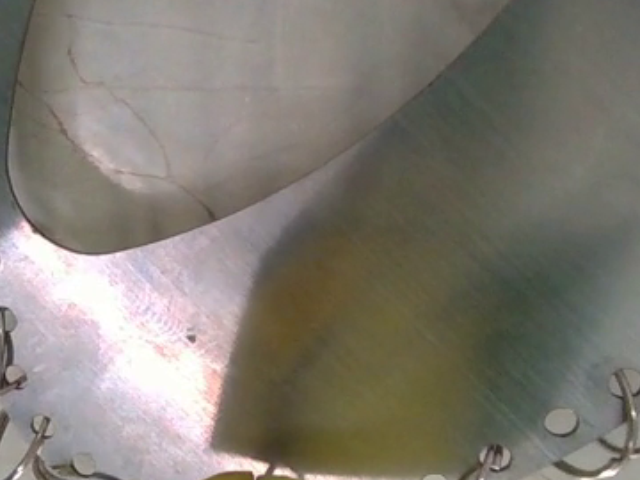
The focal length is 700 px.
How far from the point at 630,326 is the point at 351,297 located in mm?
40

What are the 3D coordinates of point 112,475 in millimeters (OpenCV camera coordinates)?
(-37, 42, 120)

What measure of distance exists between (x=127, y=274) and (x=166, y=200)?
0.01 m

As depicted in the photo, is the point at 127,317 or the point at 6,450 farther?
the point at 6,450

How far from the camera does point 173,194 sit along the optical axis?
109mm

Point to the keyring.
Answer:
(431, 303)

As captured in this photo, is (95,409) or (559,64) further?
(95,409)

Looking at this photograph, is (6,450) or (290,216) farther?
(6,450)

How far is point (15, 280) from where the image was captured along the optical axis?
0.11 metres

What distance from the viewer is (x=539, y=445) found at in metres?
0.11

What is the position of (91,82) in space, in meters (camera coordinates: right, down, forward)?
(-0.035, -0.024, 0.103)

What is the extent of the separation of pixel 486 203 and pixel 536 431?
0.04 metres

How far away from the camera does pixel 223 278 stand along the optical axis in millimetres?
107

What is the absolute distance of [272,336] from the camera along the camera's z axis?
10.9 cm

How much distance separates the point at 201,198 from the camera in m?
0.11

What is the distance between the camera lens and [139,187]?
0.358 ft

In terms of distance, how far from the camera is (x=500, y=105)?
0.10 metres

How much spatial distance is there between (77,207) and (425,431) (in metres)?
0.07
